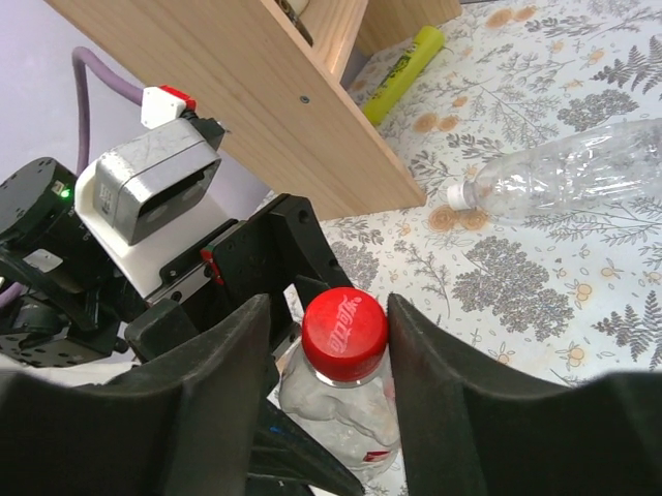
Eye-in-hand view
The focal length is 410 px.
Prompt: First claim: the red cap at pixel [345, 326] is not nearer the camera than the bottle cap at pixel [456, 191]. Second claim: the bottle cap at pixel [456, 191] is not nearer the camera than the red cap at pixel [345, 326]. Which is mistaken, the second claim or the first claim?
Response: The first claim.

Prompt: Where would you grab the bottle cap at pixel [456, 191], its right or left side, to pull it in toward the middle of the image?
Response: Left.

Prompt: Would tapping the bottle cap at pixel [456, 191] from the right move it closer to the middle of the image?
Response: Yes.

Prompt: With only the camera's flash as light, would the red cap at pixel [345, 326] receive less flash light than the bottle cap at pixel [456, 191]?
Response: No.

